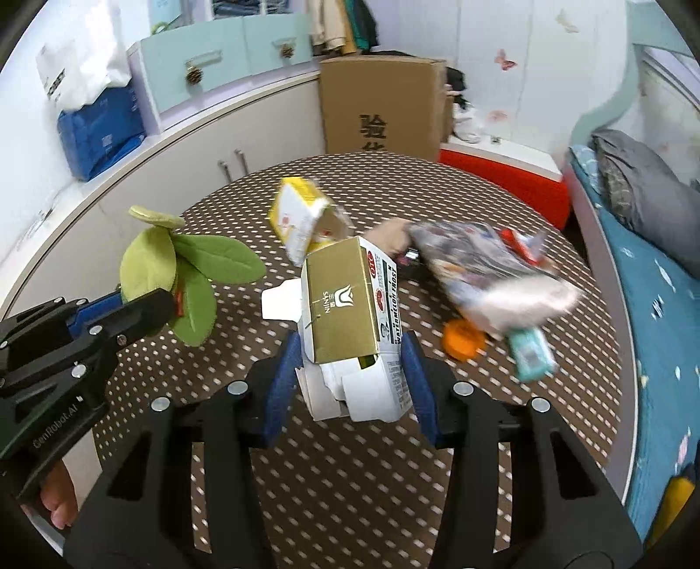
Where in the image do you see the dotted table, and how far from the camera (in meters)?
[350, 482], 0.127 meters

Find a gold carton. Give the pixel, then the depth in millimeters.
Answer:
(346, 307), 102 millimeters

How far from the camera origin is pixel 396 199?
31.5 cm

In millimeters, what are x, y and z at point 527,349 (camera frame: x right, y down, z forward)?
(129, 58, 162)

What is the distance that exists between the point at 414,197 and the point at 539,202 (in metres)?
1.229

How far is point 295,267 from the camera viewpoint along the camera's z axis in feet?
0.818

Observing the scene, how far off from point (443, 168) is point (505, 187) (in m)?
1.064

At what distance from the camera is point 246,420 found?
6.3 centimetres

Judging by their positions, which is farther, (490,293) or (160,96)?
(160,96)

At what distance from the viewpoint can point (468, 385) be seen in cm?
7.5

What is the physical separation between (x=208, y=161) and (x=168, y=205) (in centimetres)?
16.3

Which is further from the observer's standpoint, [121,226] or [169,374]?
[121,226]

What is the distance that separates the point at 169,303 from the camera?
0.370ft

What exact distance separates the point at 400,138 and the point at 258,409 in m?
1.032

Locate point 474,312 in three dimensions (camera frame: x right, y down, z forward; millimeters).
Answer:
(80, 28, 164)

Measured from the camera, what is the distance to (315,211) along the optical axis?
22.3 centimetres

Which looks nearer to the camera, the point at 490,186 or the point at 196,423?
the point at 196,423

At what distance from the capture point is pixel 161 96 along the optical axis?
0.461 metres

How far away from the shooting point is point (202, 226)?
31.0cm
